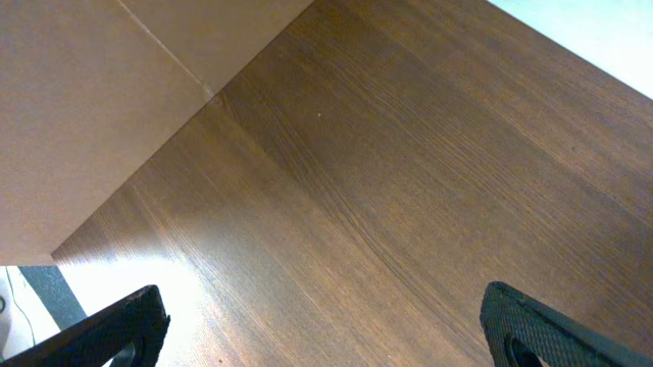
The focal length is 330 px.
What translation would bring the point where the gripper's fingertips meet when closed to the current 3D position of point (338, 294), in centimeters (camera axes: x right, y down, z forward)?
(1.6, 11.9, 36.3)

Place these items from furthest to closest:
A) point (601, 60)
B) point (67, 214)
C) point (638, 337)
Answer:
point (67, 214)
point (601, 60)
point (638, 337)

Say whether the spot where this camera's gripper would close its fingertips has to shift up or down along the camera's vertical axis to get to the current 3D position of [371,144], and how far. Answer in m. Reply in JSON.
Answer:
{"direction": "up", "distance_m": 0.094}

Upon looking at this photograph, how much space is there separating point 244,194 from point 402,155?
0.821 ft

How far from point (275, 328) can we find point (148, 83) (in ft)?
1.28

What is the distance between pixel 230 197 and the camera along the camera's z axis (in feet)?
1.72

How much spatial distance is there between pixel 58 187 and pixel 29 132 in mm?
111

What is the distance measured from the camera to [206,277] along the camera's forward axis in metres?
0.50

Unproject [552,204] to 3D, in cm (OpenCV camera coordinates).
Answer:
(30.0, 2.7, 43.8)

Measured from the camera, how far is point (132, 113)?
0.48m

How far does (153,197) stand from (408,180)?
0.41 meters

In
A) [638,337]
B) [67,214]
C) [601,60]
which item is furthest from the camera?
[67,214]

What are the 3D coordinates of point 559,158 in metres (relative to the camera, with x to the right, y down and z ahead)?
(0.319, -0.035, 0.450)

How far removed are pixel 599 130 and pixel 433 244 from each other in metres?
0.28

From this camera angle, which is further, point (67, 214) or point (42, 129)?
point (67, 214)

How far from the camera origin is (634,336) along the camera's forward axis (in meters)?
0.39

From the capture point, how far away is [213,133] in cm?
55.8

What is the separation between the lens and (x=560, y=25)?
47.1 cm

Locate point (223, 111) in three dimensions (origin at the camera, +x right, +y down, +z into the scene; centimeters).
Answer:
(-17.7, -12.4, 56.4)

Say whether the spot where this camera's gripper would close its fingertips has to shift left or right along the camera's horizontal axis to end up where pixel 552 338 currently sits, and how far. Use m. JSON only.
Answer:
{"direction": "right", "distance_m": 0.047}

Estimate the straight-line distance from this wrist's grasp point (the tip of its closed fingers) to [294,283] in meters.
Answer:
0.40

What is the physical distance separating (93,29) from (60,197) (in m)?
0.27

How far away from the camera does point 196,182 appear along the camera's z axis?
541 mm

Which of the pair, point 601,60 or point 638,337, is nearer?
point 638,337

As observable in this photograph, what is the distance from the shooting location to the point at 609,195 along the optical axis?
0.43 m

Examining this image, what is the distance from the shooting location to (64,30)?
0.35 meters

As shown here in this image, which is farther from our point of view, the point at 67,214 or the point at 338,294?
the point at 67,214
